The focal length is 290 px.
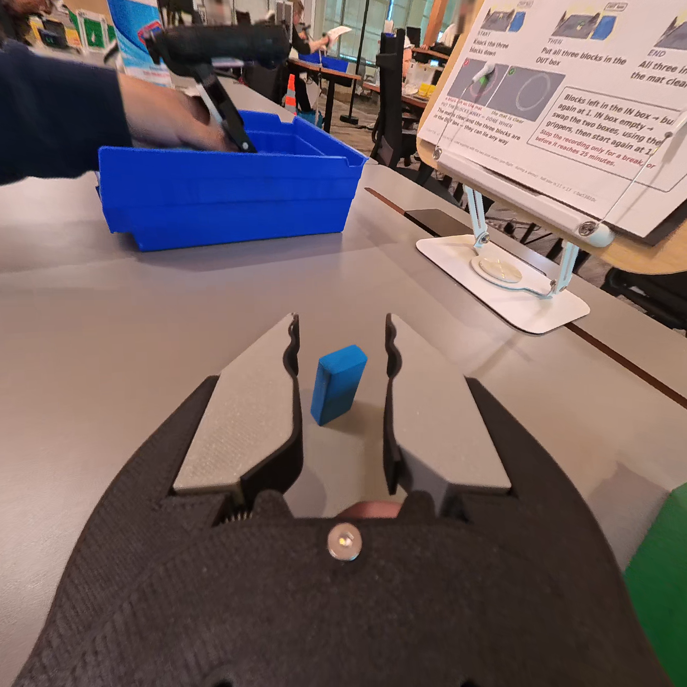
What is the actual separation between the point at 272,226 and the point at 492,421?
0.366 metres

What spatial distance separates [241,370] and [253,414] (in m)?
0.021

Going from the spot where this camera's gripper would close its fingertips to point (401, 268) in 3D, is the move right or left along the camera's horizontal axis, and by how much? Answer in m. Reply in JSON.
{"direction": "right", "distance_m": 0.080}

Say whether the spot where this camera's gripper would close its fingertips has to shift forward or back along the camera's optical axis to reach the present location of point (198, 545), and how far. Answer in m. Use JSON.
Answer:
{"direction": "back", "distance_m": 0.104}

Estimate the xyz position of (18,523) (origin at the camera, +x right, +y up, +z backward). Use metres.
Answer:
(-0.163, -0.090, -0.144)

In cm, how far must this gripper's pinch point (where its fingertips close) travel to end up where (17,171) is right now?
33.0

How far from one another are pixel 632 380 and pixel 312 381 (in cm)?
34.7

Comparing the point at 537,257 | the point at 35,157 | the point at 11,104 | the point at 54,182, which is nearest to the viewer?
the point at 11,104

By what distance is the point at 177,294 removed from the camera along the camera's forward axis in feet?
0.919

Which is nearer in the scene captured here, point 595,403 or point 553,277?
point 595,403

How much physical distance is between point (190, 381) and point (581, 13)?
17.82 inches

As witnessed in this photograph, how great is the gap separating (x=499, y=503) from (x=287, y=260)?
1.129 ft

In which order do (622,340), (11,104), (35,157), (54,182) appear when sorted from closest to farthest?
1. (11,104)
2. (35,157)
3. (622,340)
4. (54,182)

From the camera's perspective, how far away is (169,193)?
0.932ft

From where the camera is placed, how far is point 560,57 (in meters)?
0.264

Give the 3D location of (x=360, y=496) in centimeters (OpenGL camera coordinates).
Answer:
(1.0, -9.6, -18.2)

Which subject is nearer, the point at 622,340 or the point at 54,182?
the point at 622,340

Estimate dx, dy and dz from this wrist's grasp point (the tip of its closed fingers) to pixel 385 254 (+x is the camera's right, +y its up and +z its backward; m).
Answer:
(0.061, 0.113, -0.263)

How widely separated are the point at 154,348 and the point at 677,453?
17.92 inches

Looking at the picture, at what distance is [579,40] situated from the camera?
0.253 meters

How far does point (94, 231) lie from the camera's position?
32.9cm

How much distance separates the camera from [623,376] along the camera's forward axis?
31.6 centimetres

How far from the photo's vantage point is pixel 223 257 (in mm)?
339

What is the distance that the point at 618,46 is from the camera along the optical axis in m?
0.235

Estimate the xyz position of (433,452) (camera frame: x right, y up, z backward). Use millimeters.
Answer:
(22, -26, -70)

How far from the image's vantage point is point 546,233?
9.134ft

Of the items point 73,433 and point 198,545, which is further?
point 73,433
